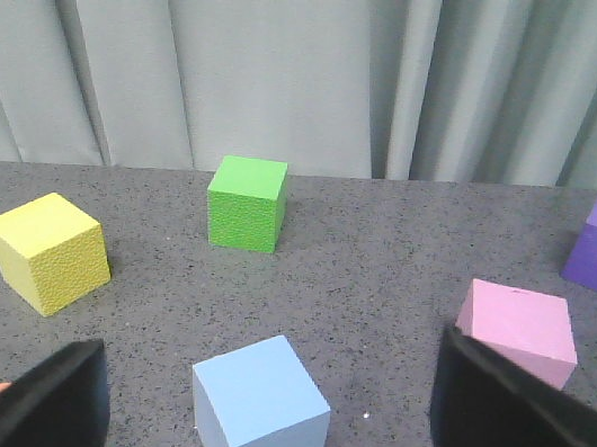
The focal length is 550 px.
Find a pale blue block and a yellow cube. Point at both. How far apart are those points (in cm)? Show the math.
Pale blue block: at (260, 417), depth: about 29.5 cm
Yellow cube: at (47, 251), depth: about 39.7 cm
Difference across the image: about 17.7 cm
Depth difference = 39.7 - 29.5 = 10.2 cm
Distance = sqrt(difference across the image^2 + depth difference^2) = sqrt(17.7^2 + 10.2^2) = 20.4 cm
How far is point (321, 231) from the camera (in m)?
0.528
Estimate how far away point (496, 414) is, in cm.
8.7
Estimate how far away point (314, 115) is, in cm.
56.7
